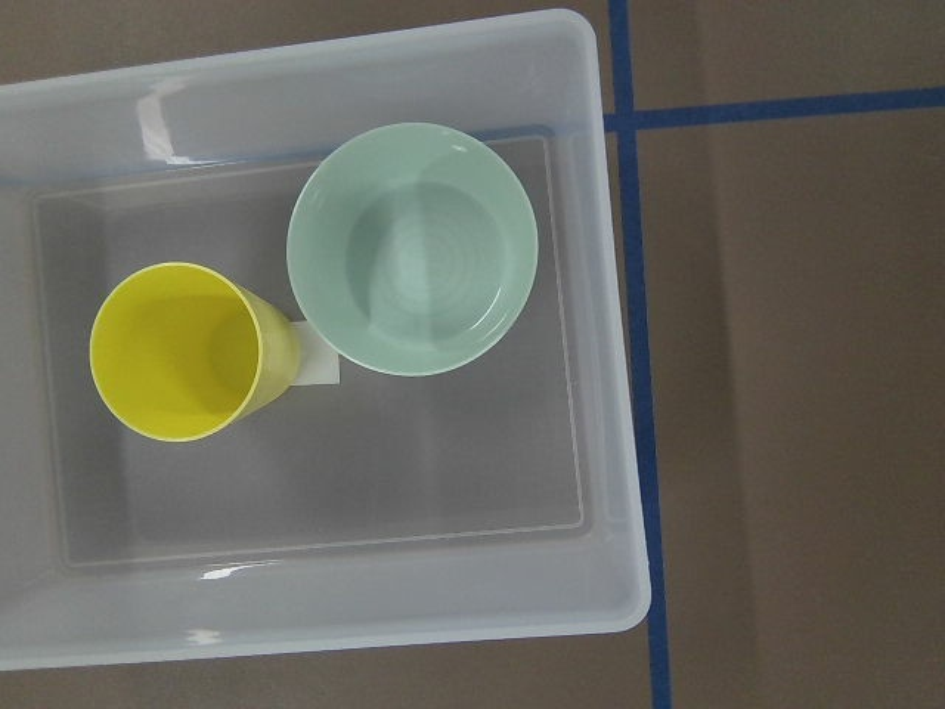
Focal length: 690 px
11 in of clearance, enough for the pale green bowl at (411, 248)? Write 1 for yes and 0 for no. 1
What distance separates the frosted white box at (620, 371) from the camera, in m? Around 0.270 m
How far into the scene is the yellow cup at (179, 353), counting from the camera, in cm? Around 34.9 cm
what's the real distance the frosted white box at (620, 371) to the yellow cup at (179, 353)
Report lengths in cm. Around 22.2 cm
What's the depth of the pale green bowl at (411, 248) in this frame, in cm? Around 36.5 cm
